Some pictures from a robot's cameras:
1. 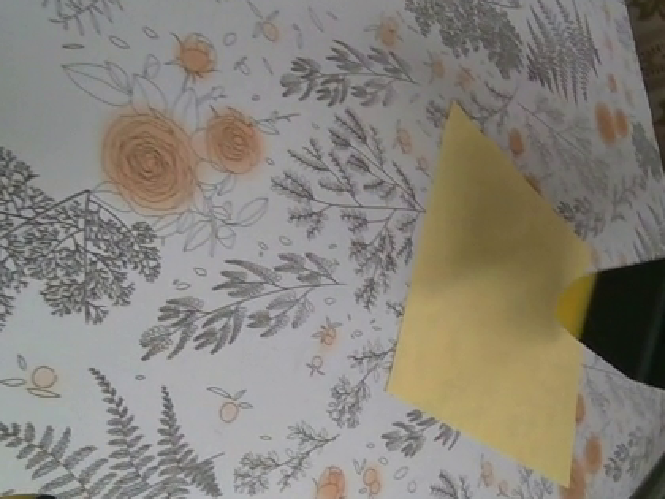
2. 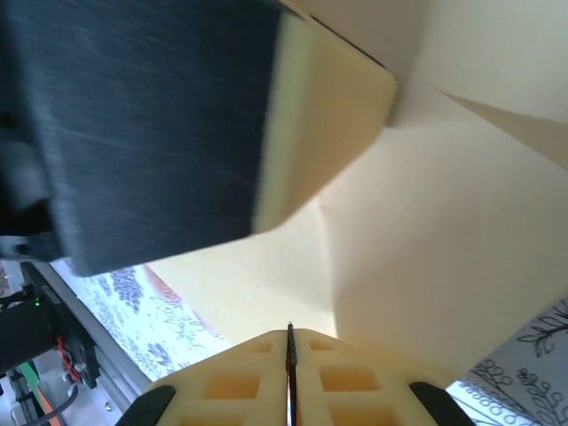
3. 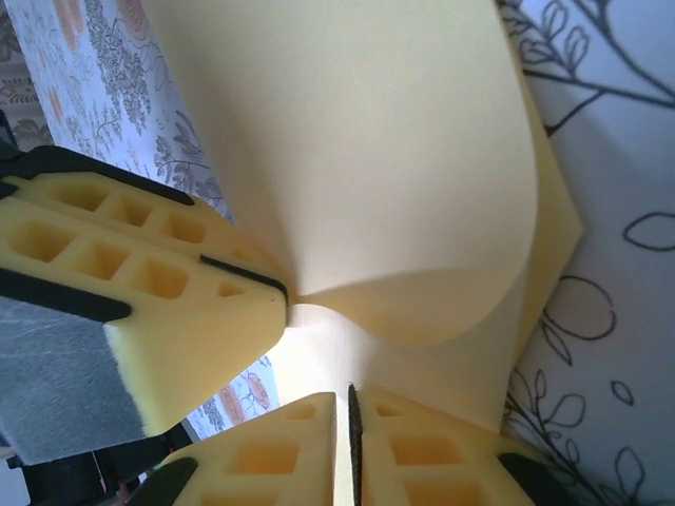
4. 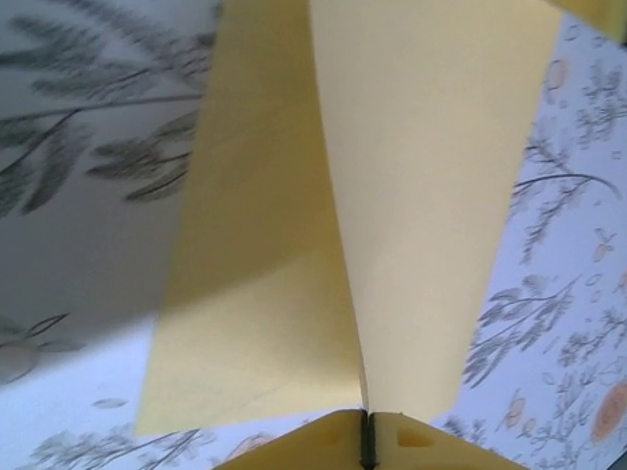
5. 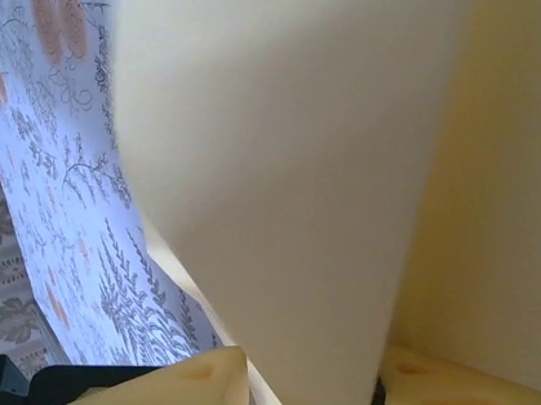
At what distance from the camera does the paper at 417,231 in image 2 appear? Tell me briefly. Depth: 8.5 cm.
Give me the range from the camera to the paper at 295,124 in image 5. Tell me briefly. Maybe 9.5 cm.
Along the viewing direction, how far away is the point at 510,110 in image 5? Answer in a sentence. The camera is 6.2 cm from the point at 510,110 in image 5.
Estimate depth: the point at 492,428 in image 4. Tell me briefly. Estimated at 20.5 cm.
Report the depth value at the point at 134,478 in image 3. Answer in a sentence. I'd say 42.1 cm.
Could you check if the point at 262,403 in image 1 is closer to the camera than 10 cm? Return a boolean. false
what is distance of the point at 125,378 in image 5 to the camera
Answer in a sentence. The point at 125,378 in image 5 sits about 13.7 cm away.
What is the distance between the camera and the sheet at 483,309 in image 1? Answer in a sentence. It's about 38.6 cm away.
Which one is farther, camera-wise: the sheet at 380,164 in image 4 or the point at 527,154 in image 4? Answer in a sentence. The point at 527,154 in image 4 is further away.
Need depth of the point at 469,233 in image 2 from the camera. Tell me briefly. Around 7.7 cm.
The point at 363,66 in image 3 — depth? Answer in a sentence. That's 6.8 cm.
